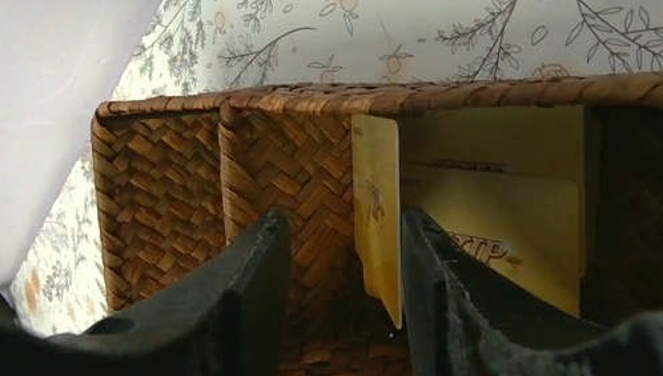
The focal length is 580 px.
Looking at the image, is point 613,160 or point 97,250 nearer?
point 613,160

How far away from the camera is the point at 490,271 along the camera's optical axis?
99mm

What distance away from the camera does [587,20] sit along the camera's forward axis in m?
0.17

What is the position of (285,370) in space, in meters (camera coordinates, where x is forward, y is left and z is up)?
(0.198, 0.015, -0.061)

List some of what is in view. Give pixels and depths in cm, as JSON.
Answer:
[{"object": "printed beige card", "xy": [503, 234], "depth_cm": 16.9}]

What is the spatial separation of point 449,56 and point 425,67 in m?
0.01

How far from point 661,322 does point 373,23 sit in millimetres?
214

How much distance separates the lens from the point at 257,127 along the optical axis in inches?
7.45

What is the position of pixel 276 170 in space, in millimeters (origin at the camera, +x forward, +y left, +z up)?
(198, 19, 6)

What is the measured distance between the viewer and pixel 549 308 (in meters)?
0.08

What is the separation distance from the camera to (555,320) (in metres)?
0.08

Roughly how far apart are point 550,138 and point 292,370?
0.11 meters

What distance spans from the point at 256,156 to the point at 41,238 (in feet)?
1.64

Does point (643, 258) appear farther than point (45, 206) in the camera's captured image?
No

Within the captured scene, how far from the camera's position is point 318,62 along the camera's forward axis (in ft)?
0.85

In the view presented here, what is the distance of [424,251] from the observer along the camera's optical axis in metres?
0.11

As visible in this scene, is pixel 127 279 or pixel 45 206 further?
pixel 45 206

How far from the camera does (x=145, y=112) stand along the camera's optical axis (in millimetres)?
232
